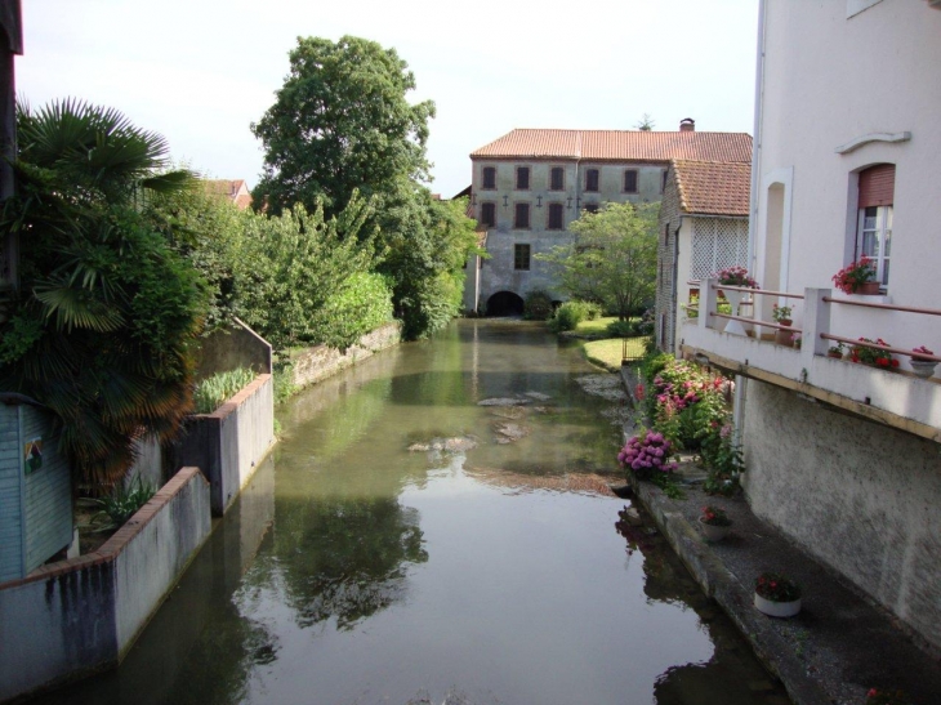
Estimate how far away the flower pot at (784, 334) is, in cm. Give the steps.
Edges: (785, 318), (784, 346)
Real size ≈ 33.8 cm
Size in the image = √((785 - 784)² + (346 - 318)²) = 28 px
Focal length ≈ 830 px
Depth = focal length · real size / size in the image = 830 · 33.8 / 28 = 1001.9 cm
